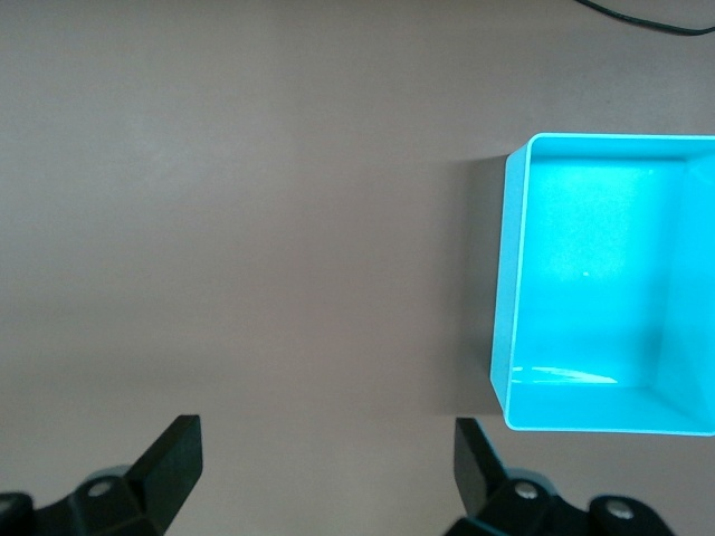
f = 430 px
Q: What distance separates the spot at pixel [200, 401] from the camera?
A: 593 millimeters
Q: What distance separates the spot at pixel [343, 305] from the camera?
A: 569 millimeters
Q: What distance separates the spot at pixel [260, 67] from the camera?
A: 528 millimeters
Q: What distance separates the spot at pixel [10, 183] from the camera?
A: 556 millimeters
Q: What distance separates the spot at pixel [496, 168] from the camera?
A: 539 millimeters
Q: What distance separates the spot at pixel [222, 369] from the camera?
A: 585 millimeters
